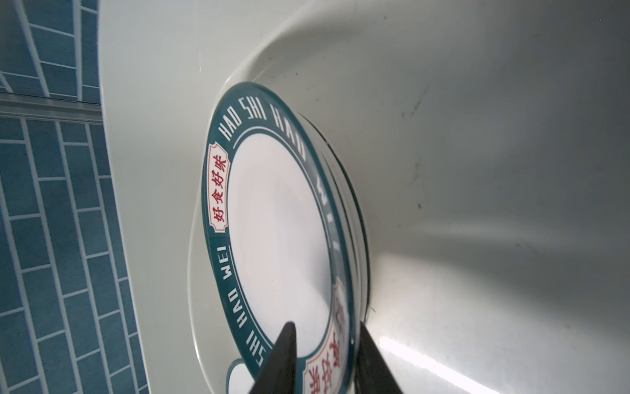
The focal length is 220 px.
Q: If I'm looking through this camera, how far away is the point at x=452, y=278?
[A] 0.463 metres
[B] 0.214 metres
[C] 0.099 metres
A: C
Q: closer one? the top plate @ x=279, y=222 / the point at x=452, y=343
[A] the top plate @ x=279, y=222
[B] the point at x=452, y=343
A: B
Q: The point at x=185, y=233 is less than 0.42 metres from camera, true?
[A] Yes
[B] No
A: A
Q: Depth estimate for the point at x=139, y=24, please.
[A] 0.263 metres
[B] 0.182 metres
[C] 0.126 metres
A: C
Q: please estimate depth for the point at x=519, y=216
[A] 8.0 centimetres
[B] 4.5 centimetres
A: A
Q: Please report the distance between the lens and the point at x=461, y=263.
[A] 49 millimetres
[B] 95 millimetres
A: B
